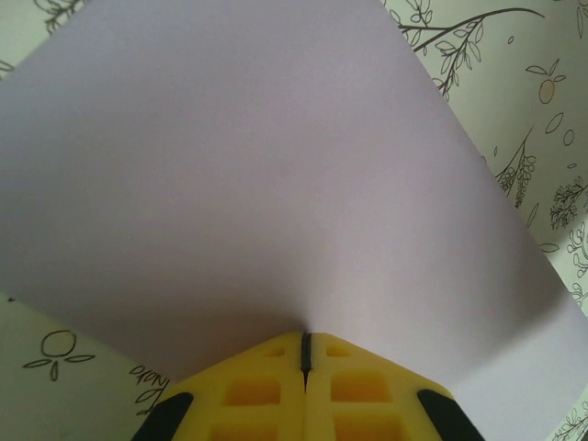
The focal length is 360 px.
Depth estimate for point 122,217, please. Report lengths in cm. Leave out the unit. 7.1
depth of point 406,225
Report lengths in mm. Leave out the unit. 103
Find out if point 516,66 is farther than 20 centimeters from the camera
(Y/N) N
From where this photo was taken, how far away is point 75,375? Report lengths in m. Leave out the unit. 0.071
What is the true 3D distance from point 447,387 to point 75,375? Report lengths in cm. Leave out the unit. 11.3
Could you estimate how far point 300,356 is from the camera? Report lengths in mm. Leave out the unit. 77
